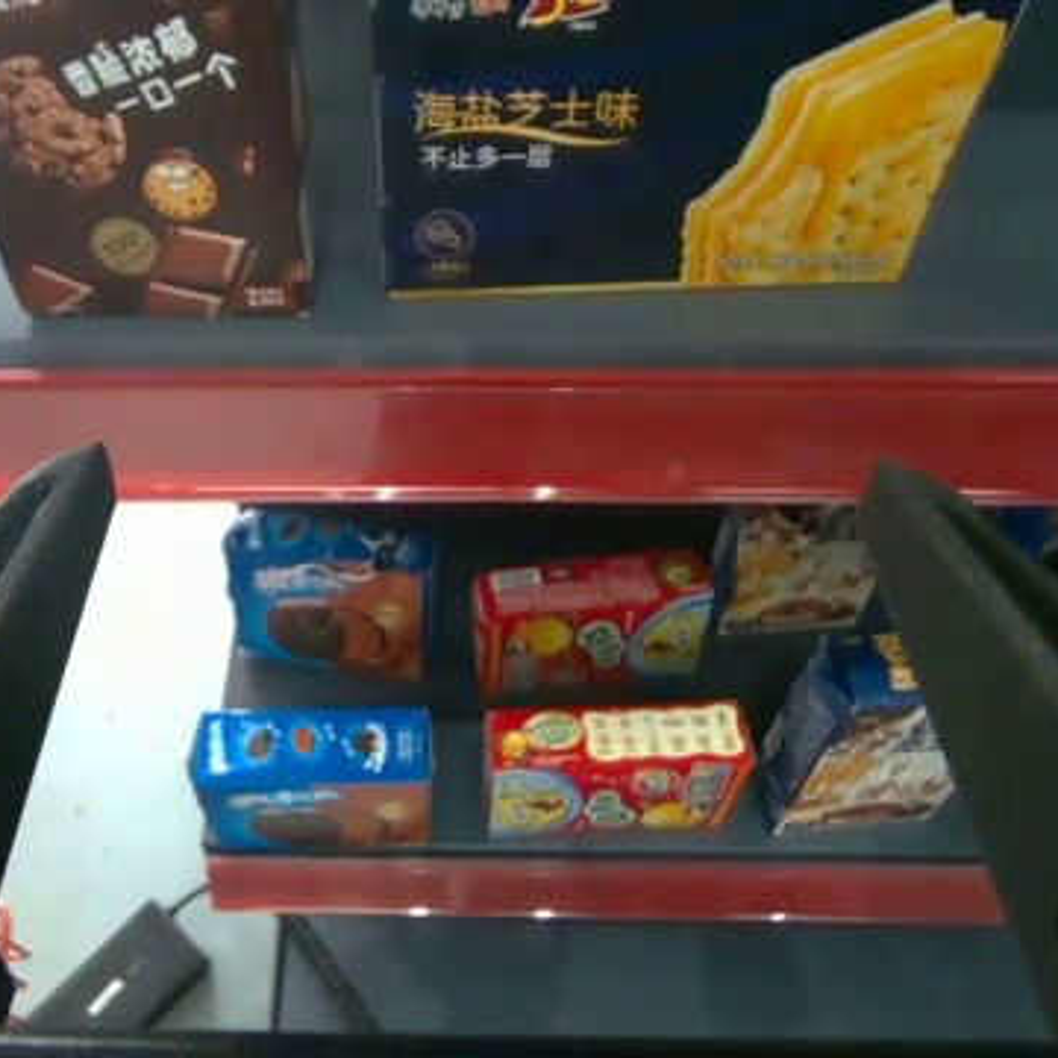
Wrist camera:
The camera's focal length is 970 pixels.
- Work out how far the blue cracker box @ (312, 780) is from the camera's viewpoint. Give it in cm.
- approx. 52.6 cm
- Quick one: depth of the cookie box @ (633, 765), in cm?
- approx. 53.1 cm
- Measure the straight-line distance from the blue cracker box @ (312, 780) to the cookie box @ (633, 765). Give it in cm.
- approx. 17.6 cm
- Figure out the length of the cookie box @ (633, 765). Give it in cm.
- approx. 14.7 cm
